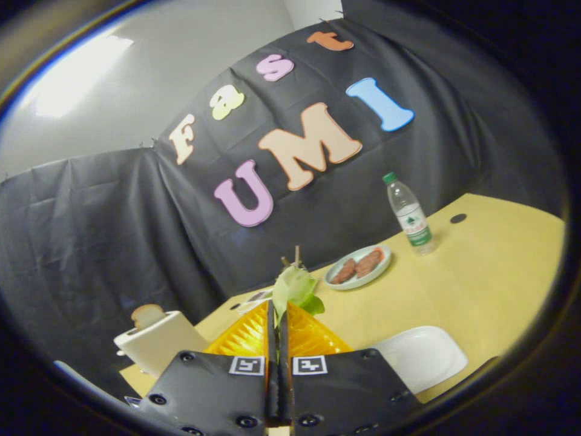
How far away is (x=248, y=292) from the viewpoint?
958 mm

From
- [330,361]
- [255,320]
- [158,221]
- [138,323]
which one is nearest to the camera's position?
[330,361]

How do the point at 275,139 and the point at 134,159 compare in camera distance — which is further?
the point at 134,159

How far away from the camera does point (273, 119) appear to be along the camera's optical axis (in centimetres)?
84.4

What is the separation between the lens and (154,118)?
1.095m

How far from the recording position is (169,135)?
113.4 cm

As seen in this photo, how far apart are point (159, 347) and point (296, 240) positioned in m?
0.750

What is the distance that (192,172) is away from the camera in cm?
109.7

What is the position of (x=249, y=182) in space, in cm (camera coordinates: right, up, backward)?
(-20.1, 20.3, -95.6)

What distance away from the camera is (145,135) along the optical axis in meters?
1.163

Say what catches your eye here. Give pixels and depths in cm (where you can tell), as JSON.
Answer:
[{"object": "toaster", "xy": [160, 345], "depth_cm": 28.1}, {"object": "table", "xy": [493, 272]}, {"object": "white tray", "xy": [423, 356]}, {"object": "clear bottle", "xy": [408, 213]}, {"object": "round plate", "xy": [359, 268], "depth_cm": 51.8}]

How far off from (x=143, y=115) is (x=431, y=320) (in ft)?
6.502

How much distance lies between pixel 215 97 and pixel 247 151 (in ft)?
1.724

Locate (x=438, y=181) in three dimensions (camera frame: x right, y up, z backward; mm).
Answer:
(594, 171, -620)

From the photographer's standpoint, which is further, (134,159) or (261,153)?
(134,159)

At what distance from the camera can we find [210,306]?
0.950 meters

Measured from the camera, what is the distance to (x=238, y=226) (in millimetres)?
1024

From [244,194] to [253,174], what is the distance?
12.2 centimetres
